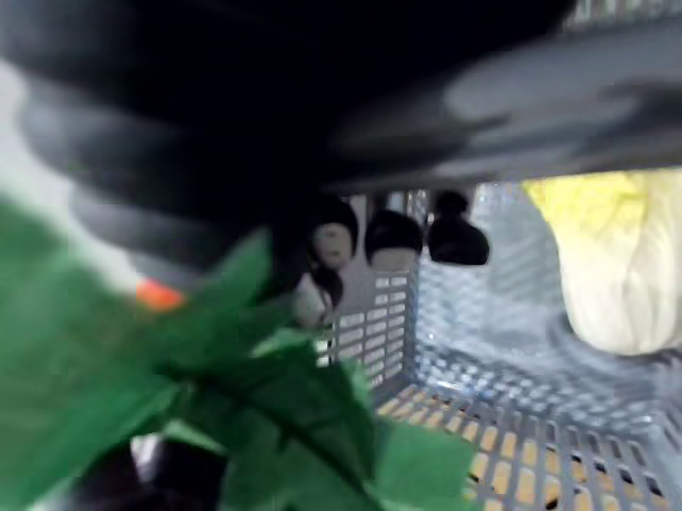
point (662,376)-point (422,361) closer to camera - point (662,376)
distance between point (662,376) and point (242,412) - 30.1 centimeters
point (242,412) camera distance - 8.9 centimeters
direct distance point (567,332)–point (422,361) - 12.5 centimeters
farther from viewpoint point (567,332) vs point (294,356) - point (567,332)
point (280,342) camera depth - 10.5 centimeters
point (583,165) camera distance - 4.9 centimeters
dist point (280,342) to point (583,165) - 8.8 centimeters
